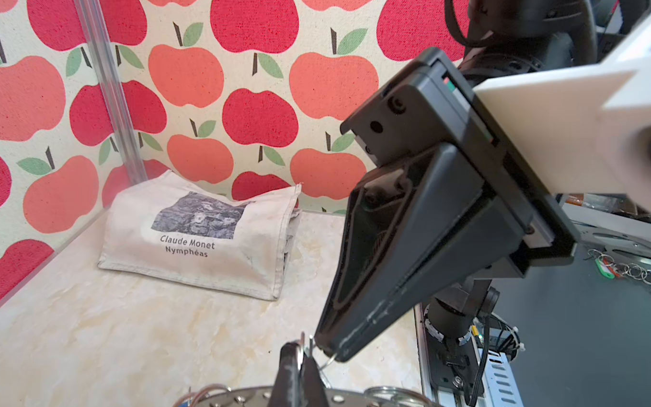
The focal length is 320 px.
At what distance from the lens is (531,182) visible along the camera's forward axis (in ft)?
0.453

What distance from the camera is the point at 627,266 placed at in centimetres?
68.9

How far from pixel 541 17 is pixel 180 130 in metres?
0.797

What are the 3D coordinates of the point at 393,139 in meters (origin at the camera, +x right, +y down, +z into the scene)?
(0.030, -0.028, 0.150)

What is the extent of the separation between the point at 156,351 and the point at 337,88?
0.561 metres

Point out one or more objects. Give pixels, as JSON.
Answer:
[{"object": "keyring", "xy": [400, 402]}]

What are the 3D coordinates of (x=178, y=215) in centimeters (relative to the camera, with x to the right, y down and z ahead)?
(-29.0, 2.1, 61.0)

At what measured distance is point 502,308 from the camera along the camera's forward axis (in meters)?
0.595

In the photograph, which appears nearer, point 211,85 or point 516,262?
point 516,262

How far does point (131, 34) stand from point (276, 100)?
0.357 metres

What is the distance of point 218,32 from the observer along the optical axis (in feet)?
2.128

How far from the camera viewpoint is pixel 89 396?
0.426m

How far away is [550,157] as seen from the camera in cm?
12.5

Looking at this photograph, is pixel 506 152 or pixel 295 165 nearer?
pixel 506 152

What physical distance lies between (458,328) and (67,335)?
0.608 m

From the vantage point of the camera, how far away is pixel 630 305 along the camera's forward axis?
622 mm

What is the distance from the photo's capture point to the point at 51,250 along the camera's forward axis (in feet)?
2.114

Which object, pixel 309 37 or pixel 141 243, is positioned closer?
pixel 141 243
